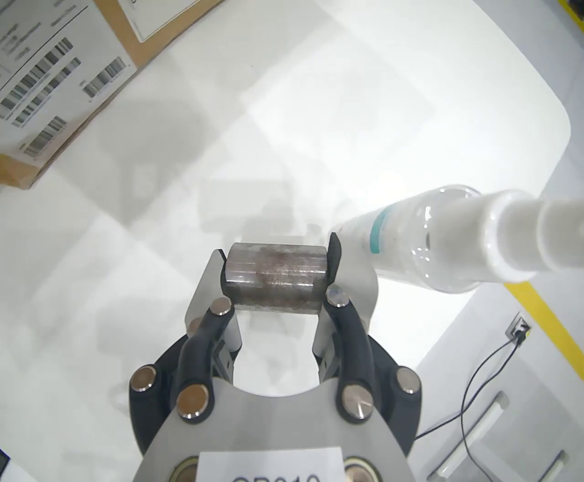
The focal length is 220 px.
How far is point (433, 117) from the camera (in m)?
0.18
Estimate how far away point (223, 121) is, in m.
0.16
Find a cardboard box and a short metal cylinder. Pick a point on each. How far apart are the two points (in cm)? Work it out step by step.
Cardboard box: at (67, 55), depth ≈ 11.3 cm
Short metal cylinder: at (284, 278), depth ≈ 9.8 cm
Offset across the image ≈ 18.1 cm
Depth offset = 11.3 − 9.8 = 1.5 cm
Distance = √(offset across the image² + depth offset²) = √(18.1² + 1.5²) = 18.2 cm
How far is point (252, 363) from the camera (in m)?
0.17
